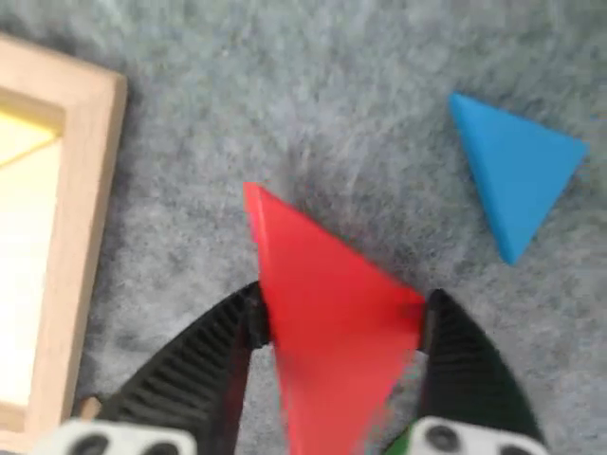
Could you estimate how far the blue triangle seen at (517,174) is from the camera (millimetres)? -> 99mm
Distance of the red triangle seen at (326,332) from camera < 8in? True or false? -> true
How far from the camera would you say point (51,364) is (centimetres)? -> 12.2cm
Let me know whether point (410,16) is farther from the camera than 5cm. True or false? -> true
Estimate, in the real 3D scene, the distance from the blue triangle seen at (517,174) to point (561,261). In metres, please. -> 0.036m
